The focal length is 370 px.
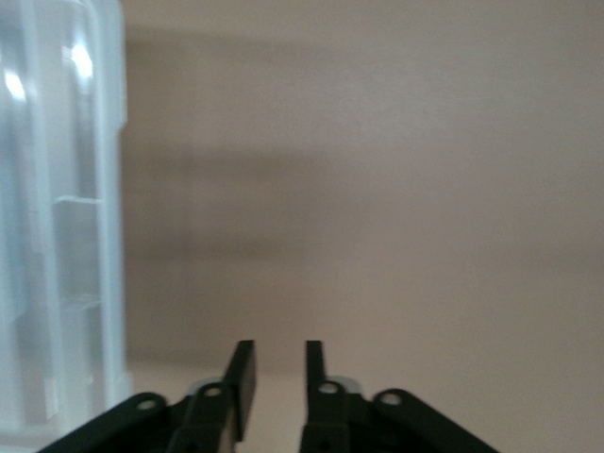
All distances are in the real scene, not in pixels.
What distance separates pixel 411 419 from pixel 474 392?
0.482m

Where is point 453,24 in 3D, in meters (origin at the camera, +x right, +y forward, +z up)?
(0.158, 0.383, 0.216)

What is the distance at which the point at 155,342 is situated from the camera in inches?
19.42

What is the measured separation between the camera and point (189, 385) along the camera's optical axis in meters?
0.510

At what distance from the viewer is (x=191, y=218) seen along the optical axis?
44.7 centimetres

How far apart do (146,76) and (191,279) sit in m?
0.246

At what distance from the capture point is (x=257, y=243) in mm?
453

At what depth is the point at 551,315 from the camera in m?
0.466

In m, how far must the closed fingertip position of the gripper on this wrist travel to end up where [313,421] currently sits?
0.068

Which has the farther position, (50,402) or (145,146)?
(145,146)

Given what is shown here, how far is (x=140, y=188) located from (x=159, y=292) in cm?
13.6

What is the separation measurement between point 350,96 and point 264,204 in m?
0.157

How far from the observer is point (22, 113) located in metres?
0.249

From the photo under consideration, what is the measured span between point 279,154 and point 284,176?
0.027 metres

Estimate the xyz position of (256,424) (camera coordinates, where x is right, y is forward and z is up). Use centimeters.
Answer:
(-7.0, 52.4, -28.3)

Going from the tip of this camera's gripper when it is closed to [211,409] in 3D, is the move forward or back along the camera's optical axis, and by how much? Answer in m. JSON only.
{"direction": "back", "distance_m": 0.056}

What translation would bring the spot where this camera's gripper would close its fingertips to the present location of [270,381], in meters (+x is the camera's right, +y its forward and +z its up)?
(-0.036, 0.340, -0.153)

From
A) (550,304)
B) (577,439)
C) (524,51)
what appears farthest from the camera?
(577,439)

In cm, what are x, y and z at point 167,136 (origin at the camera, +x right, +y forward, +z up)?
(-15.9, 42.2, 10.6)

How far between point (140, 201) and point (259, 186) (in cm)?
14.7

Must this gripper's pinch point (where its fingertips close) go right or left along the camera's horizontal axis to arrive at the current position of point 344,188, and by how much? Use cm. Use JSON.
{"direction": "right", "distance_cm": 5.9}

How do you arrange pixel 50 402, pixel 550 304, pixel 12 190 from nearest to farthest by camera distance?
pixel 12 190 < pixel 50 402 < pixel 550 304

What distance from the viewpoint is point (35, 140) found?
25.3cm

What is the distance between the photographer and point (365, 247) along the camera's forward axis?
45.0cm

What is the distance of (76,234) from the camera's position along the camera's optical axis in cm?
26.6

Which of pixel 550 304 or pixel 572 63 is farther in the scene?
pixel 550 304

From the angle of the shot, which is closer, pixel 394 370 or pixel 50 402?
pixel 50 402
